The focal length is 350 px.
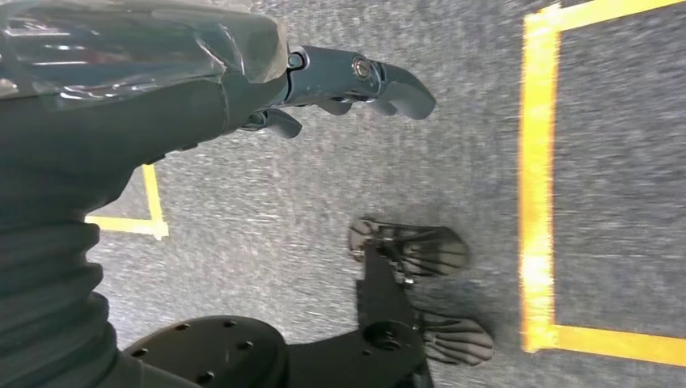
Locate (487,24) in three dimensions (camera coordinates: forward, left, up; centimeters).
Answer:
(14.9, -6.1, 7.5)

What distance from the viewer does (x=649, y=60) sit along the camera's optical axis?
5.03 inches

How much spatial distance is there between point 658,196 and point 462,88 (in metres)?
0.089

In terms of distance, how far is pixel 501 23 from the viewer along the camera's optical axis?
0.147 meters

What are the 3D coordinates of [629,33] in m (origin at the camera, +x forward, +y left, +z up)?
(0.128, -0.106, 0.061)

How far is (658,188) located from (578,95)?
1.87 inches

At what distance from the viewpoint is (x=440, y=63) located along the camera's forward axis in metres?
0.163

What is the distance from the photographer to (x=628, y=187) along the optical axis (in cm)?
13.9

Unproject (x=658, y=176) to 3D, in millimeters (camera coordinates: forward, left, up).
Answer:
(134, -122, 8)

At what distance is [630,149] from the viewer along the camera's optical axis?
13.6cm

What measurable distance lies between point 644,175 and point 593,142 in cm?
2.2

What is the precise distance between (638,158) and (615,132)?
1.3 centimetres

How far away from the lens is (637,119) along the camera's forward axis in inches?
5.25

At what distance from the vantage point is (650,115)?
131mm

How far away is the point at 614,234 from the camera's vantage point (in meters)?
0.146

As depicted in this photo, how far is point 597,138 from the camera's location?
0.141 m
